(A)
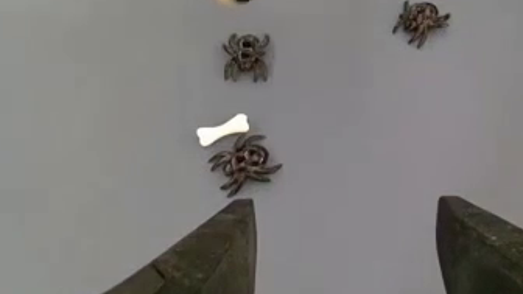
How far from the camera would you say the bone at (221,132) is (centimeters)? 24.8 cm
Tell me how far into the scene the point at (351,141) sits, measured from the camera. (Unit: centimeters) 24.2 cm
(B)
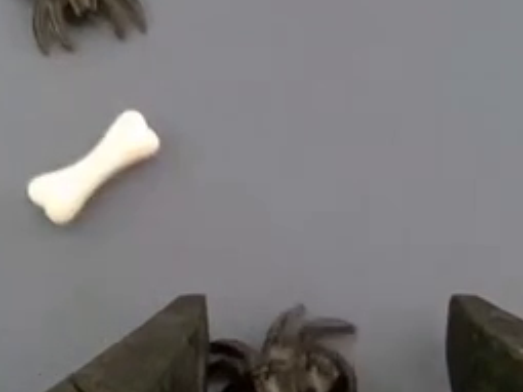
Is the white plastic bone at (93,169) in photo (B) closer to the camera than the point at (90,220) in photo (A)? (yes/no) Yes
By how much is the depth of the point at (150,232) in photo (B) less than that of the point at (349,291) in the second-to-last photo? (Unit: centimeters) 9.2 cm
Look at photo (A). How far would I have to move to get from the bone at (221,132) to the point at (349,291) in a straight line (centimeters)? 9.5 cm
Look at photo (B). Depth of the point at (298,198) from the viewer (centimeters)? 12.6 cm
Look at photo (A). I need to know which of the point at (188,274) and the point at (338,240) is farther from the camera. The point at (338,240)
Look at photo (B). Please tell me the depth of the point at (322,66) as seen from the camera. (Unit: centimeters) 14.0 cm
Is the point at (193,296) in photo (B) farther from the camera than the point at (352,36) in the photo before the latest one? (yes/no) No
